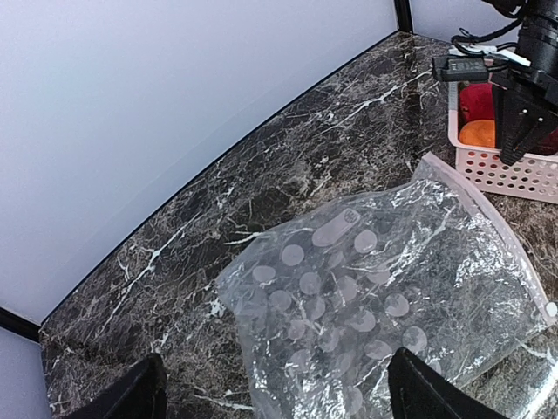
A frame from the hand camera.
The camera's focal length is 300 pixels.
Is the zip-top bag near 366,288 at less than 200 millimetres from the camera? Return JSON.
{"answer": false}
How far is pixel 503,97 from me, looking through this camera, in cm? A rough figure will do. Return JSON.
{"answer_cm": 23}
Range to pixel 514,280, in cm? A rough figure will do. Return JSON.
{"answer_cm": 23}
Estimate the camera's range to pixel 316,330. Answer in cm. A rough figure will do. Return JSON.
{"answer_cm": 31}
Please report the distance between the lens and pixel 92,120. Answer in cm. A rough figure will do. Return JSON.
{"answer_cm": 41}
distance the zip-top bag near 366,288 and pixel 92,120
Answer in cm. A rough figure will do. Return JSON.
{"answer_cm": 46}
